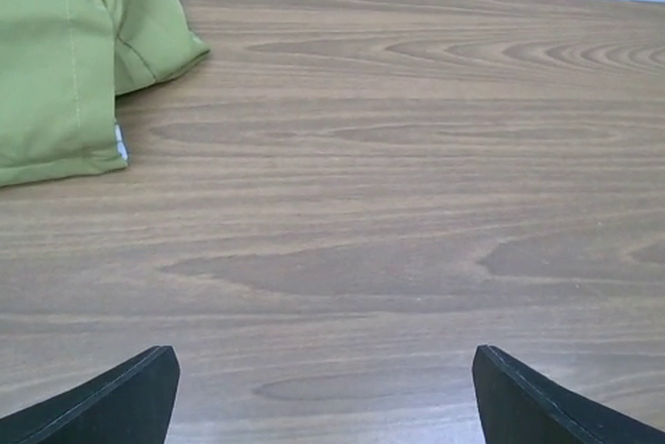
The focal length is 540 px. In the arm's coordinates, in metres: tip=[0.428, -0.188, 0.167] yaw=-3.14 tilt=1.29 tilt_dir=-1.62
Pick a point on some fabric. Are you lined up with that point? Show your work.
Fabric: pixel (21, 51)
Going straight down, the gripper lands at: (288, 440)
Offset right in the picture ≈ -0.152 m
Offset up in the picture ≈ 0.186 m
Picture right, in the arm's axes = (cos(yaw), sin(yaw)) = (cos(-3.14), sin(-3.14)) = (-1.000, -0.002)
Picture up, in the arm's axes = (-sin(yaw), cos(yaw)) = (0.002, -1.000)
Move = offset right * picture right + offset up * picture up = -0.152 * (-1.000, -0.002) + 0.186 * (0.002, -1.000) = (0.152, -0.186) m
New position = tip + move = (0.428, -0.188) + (0.152, -0.186) = (0.580, -0.374) m
Distance to move = sqrt(0.152^2 + (-0.186)^2) = 0.240 m
Lined up (within 0.02 m)? 0.240 >= 0.02, so no
